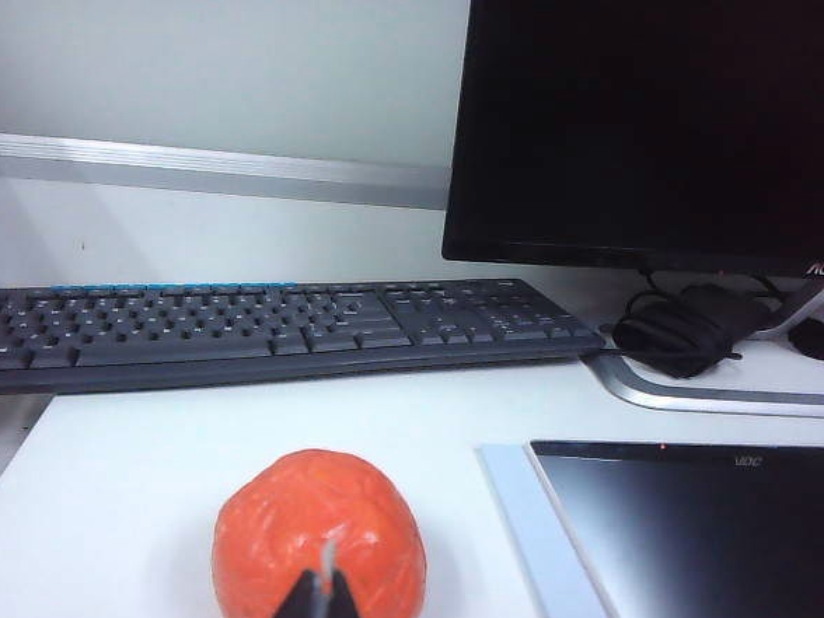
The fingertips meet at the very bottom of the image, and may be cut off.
Operator: Approach-axis distance from fingertips to the white platform located at <139, 520>, please. Use meters. Reply in plain English.
Robot: Close to 0.15 m.
Operator: How far is the white platform located at <139, 520> laterally from where the fingertips are, in meters? Reply in plain English.
Robot: About 0.10 m left, I think.
